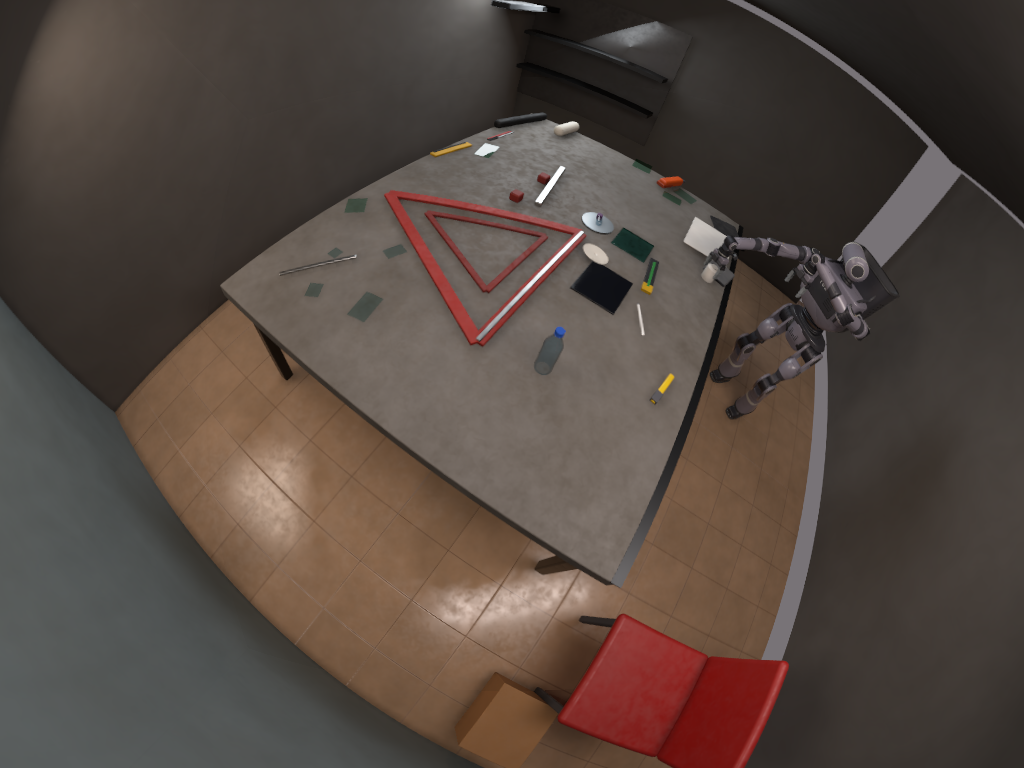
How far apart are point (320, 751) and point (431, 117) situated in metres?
3.961

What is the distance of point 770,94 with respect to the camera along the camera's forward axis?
2216 mm

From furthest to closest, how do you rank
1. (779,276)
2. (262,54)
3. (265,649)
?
(779,276), (262,54), (265,649)

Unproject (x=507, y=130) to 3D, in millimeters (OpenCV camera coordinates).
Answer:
(-32, -1801, 2378)

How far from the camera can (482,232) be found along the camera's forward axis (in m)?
1.712

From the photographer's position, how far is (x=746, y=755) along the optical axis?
2.146 ft

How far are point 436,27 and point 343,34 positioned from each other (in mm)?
876

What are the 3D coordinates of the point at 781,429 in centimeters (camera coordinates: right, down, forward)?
(208.1, 35.1, 251.2)

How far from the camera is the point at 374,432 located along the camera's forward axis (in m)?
1.934

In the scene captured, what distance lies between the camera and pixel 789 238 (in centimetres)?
306.1

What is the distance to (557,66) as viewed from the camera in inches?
120.82

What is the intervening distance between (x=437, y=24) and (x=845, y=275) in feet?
10.408

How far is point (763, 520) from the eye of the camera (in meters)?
2.096

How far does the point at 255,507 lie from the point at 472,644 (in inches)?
48.93

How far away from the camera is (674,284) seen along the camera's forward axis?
5.951ft

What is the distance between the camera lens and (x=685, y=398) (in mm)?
1459

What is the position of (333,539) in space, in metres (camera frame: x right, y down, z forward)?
(-0.846, 0.737, 1.621)

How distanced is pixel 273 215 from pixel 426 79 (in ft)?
5.275

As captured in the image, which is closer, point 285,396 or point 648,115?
point 285,396

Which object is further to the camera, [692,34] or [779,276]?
[779,276]

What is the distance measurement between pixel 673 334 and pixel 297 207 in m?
2.500

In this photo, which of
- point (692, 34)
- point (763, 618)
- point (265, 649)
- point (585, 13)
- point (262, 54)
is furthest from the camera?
point (585, 13)

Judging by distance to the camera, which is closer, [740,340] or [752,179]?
[740,340]
